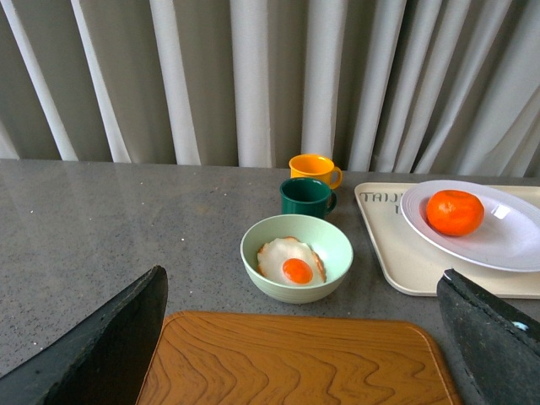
(1) How far forward until the jaws are level with the orange near (x=454, y=211)? Tell me briefly.
Solution: Approximately 32.8 centimeters.
(2) What offset, measured in the gripper's frame, separates the fingertips from the wooden board near (x=214, y=358)? Answer in a sentence.
Solution: Shift 6.1 centimeters left, 21.6 centimeters down and 12.9 centimeters forward.
(3) Is the pale green bowl near (x=331, y=244) less than 67 centimeters away from the gripper tips or not? Answer yes or no.
Solution: yes
(4) Sideways distance, fingertips to the orange near (x=454, y=211)? Tell me briefly.
Solution: Probably 25.3 centimeters right.
(5) gripper pushed 50 centimeters where it points... still short of the fried egg near (x=288, y=261)? Answer yes or no.
Solution: no
